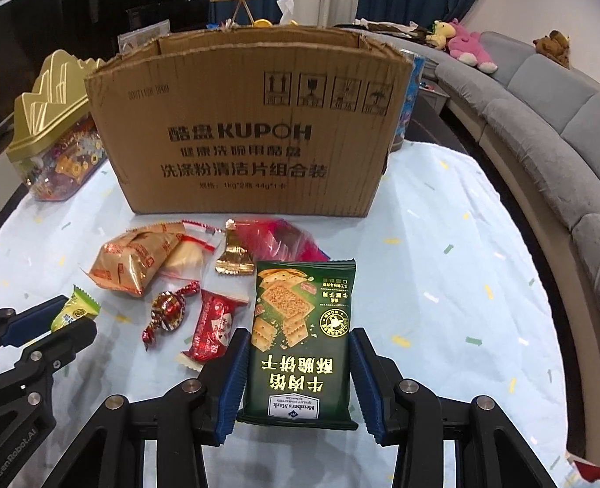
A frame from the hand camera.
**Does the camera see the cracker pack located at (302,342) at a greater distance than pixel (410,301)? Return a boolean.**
False

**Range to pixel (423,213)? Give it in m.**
0.261 metres.

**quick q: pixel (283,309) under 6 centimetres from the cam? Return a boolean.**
False

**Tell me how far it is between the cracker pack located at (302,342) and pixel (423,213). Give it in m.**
0.210 metres.

